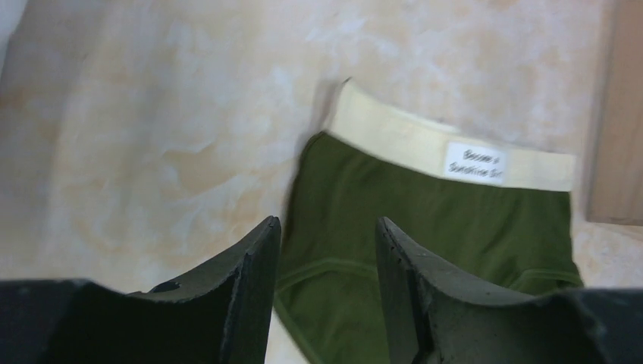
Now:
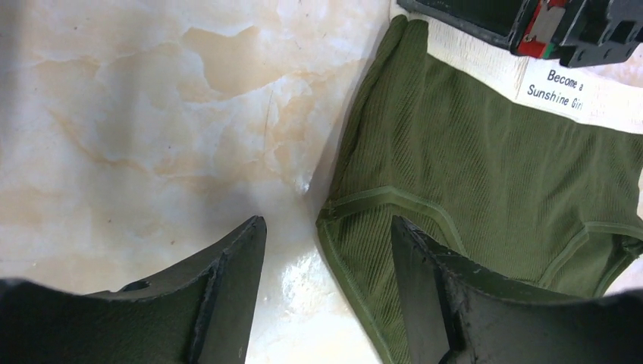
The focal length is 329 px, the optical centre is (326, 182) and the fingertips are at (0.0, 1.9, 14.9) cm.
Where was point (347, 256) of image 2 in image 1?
[298, 317]
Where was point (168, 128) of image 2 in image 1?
[152, 220]
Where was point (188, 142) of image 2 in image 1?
[167, 229]
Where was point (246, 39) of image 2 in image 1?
[207, 152]
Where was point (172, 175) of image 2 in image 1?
[155, 254]
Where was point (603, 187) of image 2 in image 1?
[538, 238]
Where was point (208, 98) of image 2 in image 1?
[181, 196]
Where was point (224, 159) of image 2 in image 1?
[194, 239]
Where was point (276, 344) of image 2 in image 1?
out of view
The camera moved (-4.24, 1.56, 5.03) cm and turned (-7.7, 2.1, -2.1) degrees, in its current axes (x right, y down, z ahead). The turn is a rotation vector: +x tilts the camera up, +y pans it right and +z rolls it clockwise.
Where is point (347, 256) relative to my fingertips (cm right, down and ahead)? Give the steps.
In image 1: (298, 317)
Lens distortion: small
Without the rotation = (298, 317) rotated by (7.7, -2.1, 2.1) degrees = (283, 267)
Shift in x = 283 - 347 = -64 px
Pixels from centre = 283 - 326 = -43 px
Depth = (focal length × move right - pixels from centre × move ahead) / shift = (329 × (-4.24) - (-43) × 5.03) / (-64) = (-1394.96 - (-216.29)) / (-64) = -1178.67 / (-64) = 18.4 cm
Right of the camera = (x - centre x) × depth / focal length = (347 - 326) × 18.4 / 329 = 1.2 cm
Down from the camera = (y - centre y) × depth / focal length = (256 - 182) × 18.4 / 329 = 4.1 cm
From the fingertips = (right, down, depth) - fingertips = (1.2, 4.1, 18.4) - (0.0, 1.9, 14.9) = (1.2, 2.2, 3.5) cm
Would closing now pinch that exact spot? no
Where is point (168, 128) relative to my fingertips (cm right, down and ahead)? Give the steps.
In image 1: (152, 220)
Lens distortion: small
Without the rotation = (152, 220) rotated by (7.7, -2.1, 2.1) degrees = (137, 169)
Shift in y = 169 - 128 = 41 px
Pixels from centre = 169 - 182 = -13 px
Depth = (focal length × move down - pixels from centre × move ahead) / shift = (329 × 1.56 - (-13) × 5.03) / 41 = (513.24 - (-65.39)) / 41 = 578.63 / 41 = 14.1 cm
Right of the camera = (x - centre x) × depth / focal length = (168 - 326) × 14.1 / 329 = -6.8 cm
Down from the camera = (y - centre y) × depth / focal length = (128 - 182) × 14.1 / 329 = -2.3 cm
From the fingertips = (right, down, depth) - fingertips = (-6.8, -2.3, 14.1) - (0.0, 1.9, 14.9) = (-6.8, -4.2, -0.8) cm
Would closing now pinch that exact spot? no
